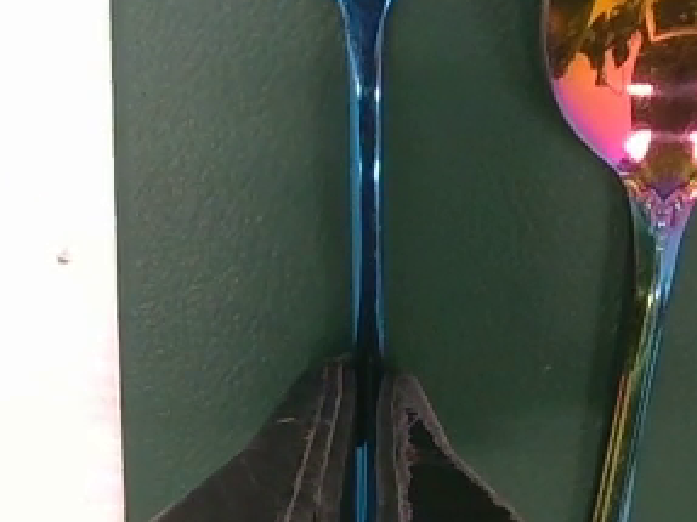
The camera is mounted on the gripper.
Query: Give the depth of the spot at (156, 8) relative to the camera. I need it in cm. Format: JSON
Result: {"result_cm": 12.6}
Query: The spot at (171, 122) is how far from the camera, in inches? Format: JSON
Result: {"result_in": 5.2}
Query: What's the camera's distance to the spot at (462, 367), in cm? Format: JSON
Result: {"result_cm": 14.8}
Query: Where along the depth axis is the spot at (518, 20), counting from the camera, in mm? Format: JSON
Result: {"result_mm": 125}
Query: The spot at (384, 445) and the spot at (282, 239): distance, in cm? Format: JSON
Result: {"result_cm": 4.2}
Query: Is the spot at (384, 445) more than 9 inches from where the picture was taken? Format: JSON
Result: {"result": false}
